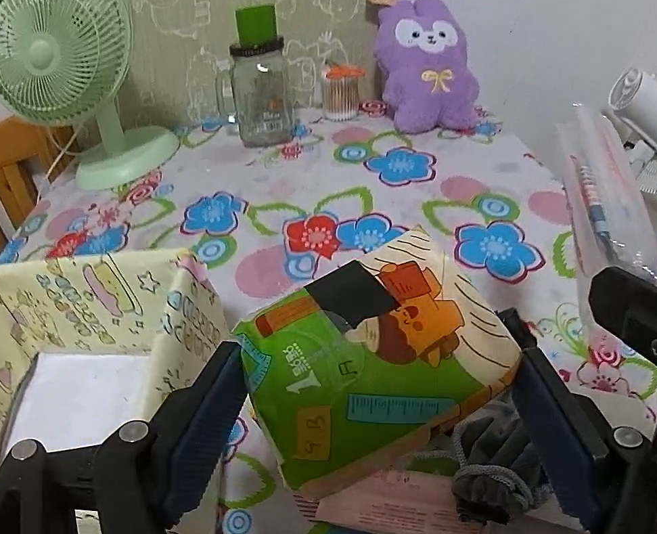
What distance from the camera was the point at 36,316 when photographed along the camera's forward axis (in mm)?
259

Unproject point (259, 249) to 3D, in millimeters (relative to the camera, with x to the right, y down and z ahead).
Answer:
(-64, -16, 384)

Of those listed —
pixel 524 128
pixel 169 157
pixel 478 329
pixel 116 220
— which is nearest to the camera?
pixel 478 329

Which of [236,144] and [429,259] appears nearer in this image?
[429,259]

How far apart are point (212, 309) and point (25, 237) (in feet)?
1.33

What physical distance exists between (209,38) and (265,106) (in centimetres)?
19.7

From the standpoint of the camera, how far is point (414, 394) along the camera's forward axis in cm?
10.0

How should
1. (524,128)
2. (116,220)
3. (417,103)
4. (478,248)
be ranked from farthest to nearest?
(524,128) → (417,103) → (116,220) → (478,248)

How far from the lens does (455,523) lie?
0.598 feet

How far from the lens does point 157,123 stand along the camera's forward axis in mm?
655

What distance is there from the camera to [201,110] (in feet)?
2.13

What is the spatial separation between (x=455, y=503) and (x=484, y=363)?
13.5 centimetres

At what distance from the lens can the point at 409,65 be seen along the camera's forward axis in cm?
51.2

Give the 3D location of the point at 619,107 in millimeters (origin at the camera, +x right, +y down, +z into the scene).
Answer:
(487, -267, 540)

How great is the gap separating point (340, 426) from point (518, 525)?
0.541ft

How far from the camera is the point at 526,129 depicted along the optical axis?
70.7 centimetres

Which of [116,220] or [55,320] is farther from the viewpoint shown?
[116,220]

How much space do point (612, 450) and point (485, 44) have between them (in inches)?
27.93

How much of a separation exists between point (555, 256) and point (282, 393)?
317mm

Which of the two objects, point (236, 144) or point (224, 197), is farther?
point (236, 144)

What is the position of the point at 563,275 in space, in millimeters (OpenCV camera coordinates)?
(199, 10, 316)

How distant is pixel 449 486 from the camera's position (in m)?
0.20

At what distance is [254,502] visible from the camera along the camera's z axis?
0.21 m
